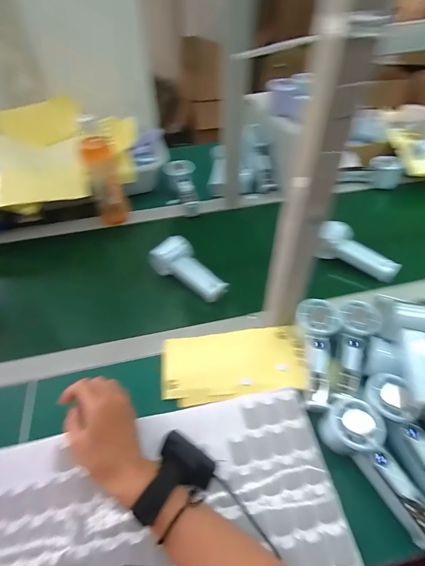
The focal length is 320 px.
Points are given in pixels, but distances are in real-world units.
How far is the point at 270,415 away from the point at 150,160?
601 millimetres

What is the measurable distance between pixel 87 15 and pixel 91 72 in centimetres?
14.1

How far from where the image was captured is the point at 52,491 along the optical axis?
36.7cm

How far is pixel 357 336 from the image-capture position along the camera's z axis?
0.458 m

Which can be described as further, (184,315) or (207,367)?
(184,315)

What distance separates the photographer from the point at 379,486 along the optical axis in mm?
357

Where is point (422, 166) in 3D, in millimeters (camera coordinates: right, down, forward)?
(494, -274, 741)

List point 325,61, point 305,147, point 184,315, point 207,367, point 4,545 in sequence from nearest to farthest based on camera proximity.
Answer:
point 325,61
point 305,147
point 4,545
point 207,367
point 184,315

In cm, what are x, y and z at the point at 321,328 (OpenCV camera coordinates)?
(15.7, 6.6, 45.6)

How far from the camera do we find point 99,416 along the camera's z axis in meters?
0.341

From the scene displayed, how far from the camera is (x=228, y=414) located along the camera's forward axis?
426mm

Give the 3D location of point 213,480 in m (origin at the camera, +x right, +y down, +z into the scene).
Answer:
(0.001, 0.232, 0.371)

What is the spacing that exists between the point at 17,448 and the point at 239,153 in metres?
0.677

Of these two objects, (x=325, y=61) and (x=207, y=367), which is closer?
(x=325, y=61)

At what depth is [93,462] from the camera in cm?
33.1

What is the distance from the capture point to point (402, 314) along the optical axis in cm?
43.7

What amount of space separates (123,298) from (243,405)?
0.514 meters

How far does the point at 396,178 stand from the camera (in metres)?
0.763

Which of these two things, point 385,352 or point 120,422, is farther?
point 385,352

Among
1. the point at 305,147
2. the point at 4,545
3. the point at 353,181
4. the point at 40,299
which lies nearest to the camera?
the point at 305,147

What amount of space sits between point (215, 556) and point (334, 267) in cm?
50.6

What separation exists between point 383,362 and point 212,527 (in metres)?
0.291

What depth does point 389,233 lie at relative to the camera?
92.2 cm
